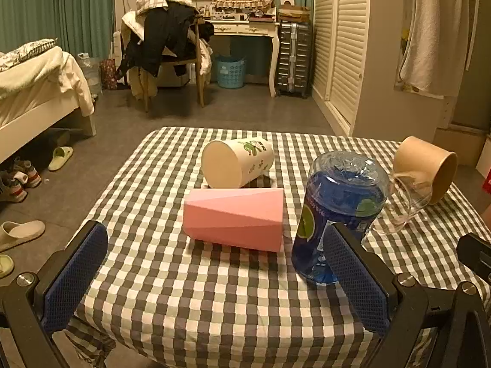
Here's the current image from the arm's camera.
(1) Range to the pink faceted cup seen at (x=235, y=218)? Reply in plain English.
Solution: In camera coordinates, the pink faceted cup seen at (x=235, y=218) has a depth of 9.2 inches.
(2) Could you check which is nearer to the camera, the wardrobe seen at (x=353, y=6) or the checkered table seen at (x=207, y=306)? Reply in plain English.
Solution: In the comparison between the wardrobe seen at (x=353, y=6) and the checkered table seen at (x=207, y=306), the closer to the camera is the checkered table.
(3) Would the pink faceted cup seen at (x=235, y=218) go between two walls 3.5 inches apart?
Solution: Yes.
